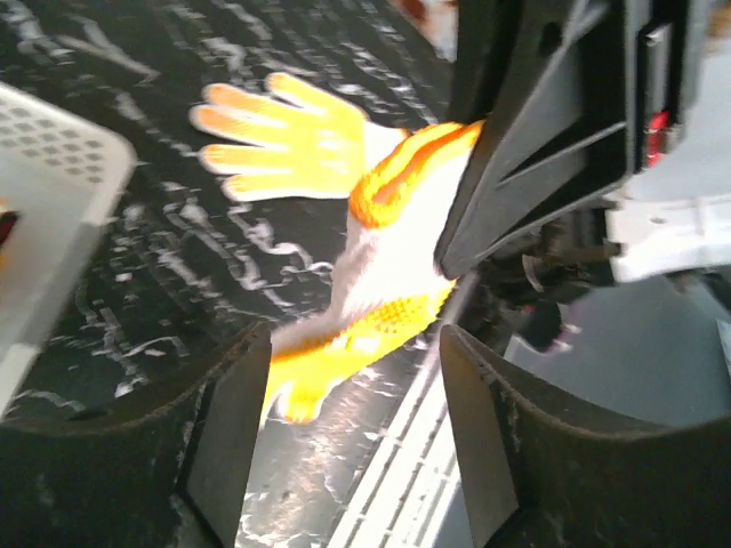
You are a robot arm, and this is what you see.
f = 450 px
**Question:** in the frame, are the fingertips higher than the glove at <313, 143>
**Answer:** no

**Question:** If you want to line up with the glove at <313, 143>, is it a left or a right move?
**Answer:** left

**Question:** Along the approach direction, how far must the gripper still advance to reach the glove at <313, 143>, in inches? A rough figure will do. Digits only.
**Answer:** 13

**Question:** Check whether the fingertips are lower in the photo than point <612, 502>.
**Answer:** no

